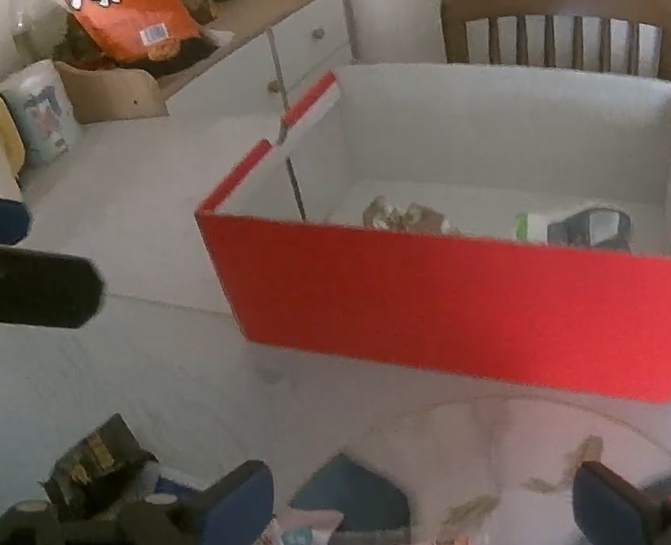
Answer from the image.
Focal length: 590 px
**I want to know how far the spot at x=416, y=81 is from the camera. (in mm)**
449 millimetres

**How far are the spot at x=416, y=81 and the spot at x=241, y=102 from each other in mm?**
548 millimetres

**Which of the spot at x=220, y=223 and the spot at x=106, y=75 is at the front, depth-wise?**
the spot at x=220, y=223

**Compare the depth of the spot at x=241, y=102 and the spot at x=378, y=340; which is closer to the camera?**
the spot at x=378, y=340

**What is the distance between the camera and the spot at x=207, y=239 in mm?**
344 millimetres

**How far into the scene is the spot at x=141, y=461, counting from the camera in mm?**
318 millimetres

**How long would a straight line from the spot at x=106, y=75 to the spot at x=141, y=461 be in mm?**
628 millimetres

